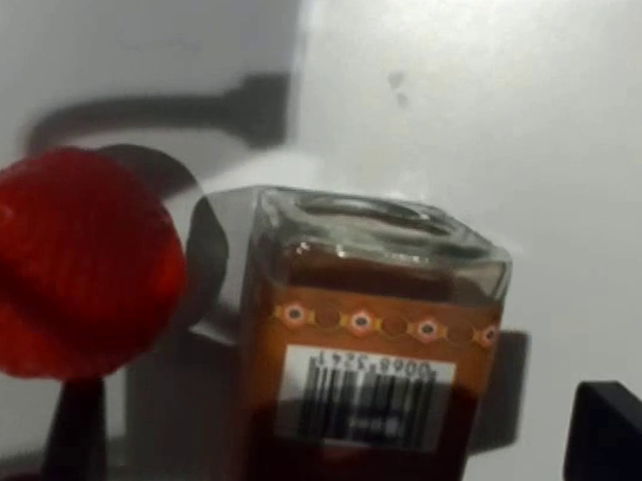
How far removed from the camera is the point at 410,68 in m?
0.19

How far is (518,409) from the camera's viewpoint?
0.21 meters

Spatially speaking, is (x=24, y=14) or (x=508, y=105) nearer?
(x=24, y=14)

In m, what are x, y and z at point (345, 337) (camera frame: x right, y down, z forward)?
(0.004, 0.017, 0.152)

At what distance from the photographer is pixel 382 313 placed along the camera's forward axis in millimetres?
153

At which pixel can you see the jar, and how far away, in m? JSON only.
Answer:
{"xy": [375, 368], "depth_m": 0.154}

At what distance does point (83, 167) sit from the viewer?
5.82 inches

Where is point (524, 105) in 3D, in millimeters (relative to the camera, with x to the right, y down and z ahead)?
(41, -28, 192)

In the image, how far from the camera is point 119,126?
179 mm

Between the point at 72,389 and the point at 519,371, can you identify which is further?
the point at 519,371

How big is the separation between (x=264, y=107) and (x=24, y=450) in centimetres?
9.7

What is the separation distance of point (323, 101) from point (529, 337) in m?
0.07

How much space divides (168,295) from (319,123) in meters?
0.05

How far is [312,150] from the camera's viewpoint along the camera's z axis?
187 mm

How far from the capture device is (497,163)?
0.639 feet

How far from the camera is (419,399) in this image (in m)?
0.16

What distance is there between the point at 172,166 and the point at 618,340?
0.358 feet

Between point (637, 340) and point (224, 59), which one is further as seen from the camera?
point (637, 340)
